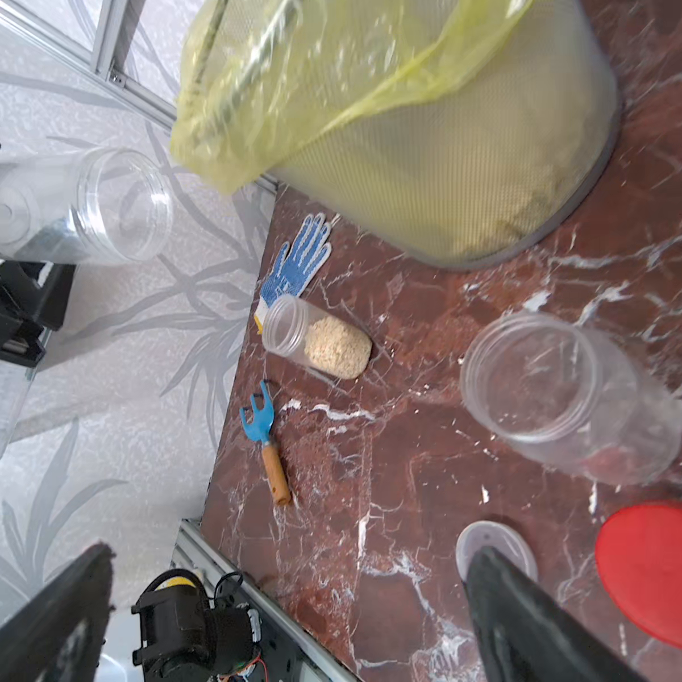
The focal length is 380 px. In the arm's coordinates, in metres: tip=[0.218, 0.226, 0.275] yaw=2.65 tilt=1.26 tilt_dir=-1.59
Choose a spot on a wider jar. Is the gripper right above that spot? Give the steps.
Wider jar: pixel (566, 396)
Where the gripper would land: (635, 584)
Gap right in the picture ≈ 0.029 m, after correcting for the viewing angle (in raw pixels, the point is left of the landing spot)
Gap up in the picture ≈ 0.069 m
Picture right, in the arm's axes = (cos(yaw), sin(yaw)) = (cos(2.65), sin(2.65)) = (-0.882, 0.472)
Picture up, in the arm's axes = (-sin(yaw), cos(yaw)) = (-0.472, -0.882)
Move = gap right * picture right + gap up * picture up = 0.029 * (-0.882, 0.472) + 0.069 * (-0.472, -0.882) = (-0.058, -0.047) m
Goal = tip + move = (0.218, 0.226) + (-0.058, -0.047) = (0.160, 0.179) m
Distance to move = sqrt((-0.058)^2 + (-0.047)^2) = 0.075 m
Lined up (within 0.02 m)? 0.075 >= 0.02, so no
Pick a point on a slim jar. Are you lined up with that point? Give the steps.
Slim jar: pixel (305, 335)
Where the gripper would land: (635, 584)
Gap right in the picture ≈ -0.185 m
Gap up in the picture ≈ 0.219 m
Picture right, in the arm's axes = (cos(yaw), sin(yaw)) = (cos(2.65), sin(2.65)) = (-0.882, 0.472)
Picture up, in the arm's axes = (-sin(yaw), cos(yaw)) = (-0.472, -0.882)
Move = gap right * picture right + gap up * picture up = -0.185 * (-0.882, 0.472) + 0.219 * (-0.472, -0.882) = (0.060, -0.280) m
Goal = tip + move = (0.218, 0.226) + (0.060, -0.280) = (0.278, -0.054) m
Distance to move = sqrt(0.060^2 + (-0.280)^2) = 0.286 m
Lined up (within 0.02 m)? 0.286 >= 0.02, so no
